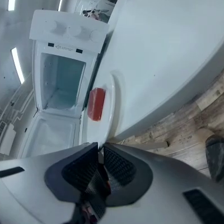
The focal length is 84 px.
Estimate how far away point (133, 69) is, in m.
0.093
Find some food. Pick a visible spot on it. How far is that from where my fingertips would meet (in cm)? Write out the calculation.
Where the fingertips would meet: at (95, 141), depth ≈ 10.7 cm
Food: at (96, 104), depth ≈ 16.5 cm
Forward = object depth − fingertip depth = 16.5 − 10.7 = 5.8 cm
Right of the fingertips ≈ -0.1 cm
Down from the fingertips ≈ -4.9 cm
Straight-line distance = √(forward² + right² + down²) = √(5.8² + (-0.1)² + (-4.9)²) = 7.6 cm
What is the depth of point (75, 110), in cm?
46.5
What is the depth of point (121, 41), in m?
0.144
